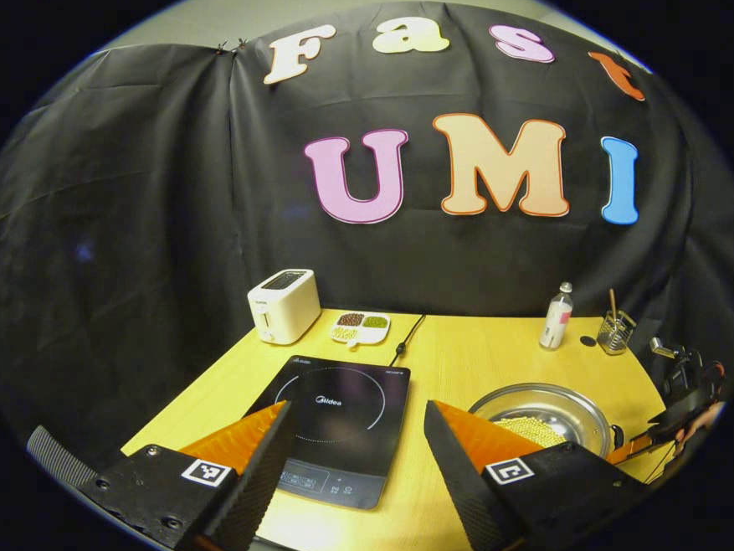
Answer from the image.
1. Along the viewing direction, how far away is the surface at [374, 457]? Round it. Spell it out.
twenty-nine centimetres
2. What's the camera depth reading for the surface at [582, 344]? Round it. Spell it out.
fifty-three centimetres
3. Tell me the distance from the camera to the surface at [161, 439]. Round it. Spell it out.
thirty-one centimetres
